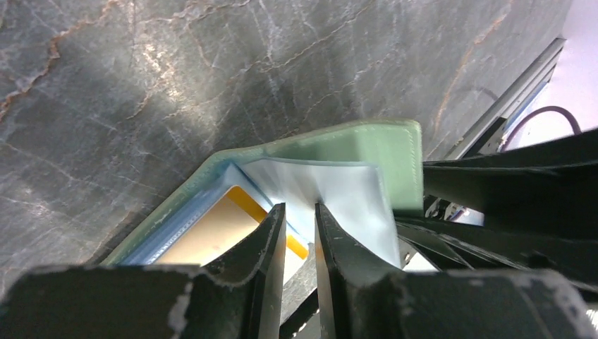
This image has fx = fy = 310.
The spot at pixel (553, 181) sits 15.4 cm from the camera.
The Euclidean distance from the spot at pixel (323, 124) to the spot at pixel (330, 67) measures 3.1 cm.
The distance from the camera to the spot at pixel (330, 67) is 15.5 cm.
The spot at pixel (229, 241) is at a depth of 14.5 cm.
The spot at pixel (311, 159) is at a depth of 13.3 cm.
